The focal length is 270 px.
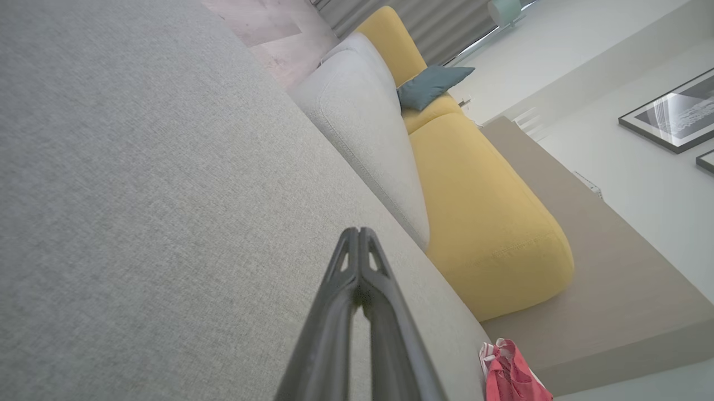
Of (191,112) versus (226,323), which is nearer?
(226,323)

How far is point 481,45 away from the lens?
3020 mm

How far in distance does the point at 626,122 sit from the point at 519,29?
1.83 m

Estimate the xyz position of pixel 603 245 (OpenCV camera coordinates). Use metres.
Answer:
(0.812, 0.108, 0.870)

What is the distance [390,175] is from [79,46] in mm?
624

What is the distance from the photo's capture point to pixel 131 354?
0.13 m

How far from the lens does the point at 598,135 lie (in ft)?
4.94

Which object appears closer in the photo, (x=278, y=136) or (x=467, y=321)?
(x=278, y=136)

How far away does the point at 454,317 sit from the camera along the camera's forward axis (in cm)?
49.4

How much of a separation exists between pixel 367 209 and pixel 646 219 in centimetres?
133.7

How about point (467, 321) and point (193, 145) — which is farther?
point (467, 321)

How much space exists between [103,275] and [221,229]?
71 mm

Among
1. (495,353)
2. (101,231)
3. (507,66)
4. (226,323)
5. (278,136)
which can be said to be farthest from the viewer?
(507,66)

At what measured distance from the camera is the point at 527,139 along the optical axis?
1.49m

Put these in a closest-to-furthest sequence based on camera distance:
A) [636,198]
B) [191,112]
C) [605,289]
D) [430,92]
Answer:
[191,112], [605,289], [636,198], [430,92]

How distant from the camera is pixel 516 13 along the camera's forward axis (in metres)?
2.57

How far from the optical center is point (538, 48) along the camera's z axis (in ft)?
6.89

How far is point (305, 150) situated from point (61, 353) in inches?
11.14

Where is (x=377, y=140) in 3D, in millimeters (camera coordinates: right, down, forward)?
(58, -202, 755)

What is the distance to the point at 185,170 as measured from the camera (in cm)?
19.0

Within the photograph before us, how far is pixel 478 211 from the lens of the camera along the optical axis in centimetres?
87.8

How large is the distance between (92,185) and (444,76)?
6.676ft

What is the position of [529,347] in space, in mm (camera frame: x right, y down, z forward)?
(521, 410, 806)
